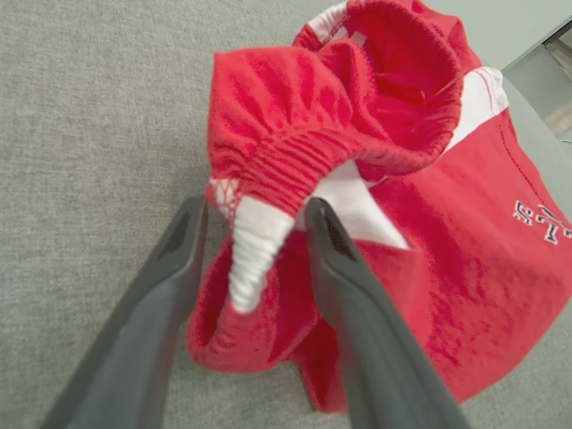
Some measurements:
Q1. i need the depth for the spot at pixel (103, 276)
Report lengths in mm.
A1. approx. 104 mm

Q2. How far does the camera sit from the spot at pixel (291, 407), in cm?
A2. approx. 12.3 cm

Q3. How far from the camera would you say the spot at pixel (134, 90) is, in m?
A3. approx. 0.139 m

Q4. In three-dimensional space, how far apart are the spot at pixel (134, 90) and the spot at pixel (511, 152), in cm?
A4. approx. 21.3 cm

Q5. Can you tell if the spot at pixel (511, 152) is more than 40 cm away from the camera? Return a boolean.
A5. false

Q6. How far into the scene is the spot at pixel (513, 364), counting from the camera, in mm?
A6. approx. 143 mm

